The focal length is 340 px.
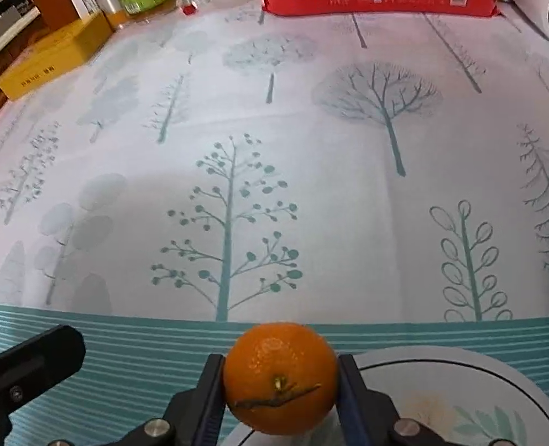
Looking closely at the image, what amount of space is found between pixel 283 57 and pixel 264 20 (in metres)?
0.100

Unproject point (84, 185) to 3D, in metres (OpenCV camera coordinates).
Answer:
(-0.145, -0.033, 0.231)

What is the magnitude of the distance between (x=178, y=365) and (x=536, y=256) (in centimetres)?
20.0

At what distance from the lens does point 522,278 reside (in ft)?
0.462

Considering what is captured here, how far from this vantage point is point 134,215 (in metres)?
0.203

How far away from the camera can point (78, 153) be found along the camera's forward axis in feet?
0.840

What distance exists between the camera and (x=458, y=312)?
0.457 feet

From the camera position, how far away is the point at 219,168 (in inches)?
8.27

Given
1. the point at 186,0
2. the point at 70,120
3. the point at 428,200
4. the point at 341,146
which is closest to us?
the point at 428,200

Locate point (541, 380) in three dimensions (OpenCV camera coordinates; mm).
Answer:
(130, 70, 112)

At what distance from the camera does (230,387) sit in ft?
0.310

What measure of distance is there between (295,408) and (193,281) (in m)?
0.099

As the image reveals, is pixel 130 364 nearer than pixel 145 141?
Yes

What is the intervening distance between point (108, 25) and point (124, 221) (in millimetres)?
404

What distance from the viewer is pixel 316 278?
0.528 ft

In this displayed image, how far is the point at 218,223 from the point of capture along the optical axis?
0.188 meters

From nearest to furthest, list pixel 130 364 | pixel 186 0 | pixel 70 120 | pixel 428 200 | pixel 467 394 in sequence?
pixel 467 394, pixel 130 364, pixel 428 200, pixel 70 120, pixel 186 0

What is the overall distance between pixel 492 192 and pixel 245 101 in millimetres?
182

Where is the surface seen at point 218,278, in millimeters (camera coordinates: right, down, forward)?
(-29, 28, 169)

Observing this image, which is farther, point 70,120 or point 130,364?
point 70,120

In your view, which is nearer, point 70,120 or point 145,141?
point 145,141

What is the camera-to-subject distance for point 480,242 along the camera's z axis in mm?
156

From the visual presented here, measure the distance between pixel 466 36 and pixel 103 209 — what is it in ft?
1.212
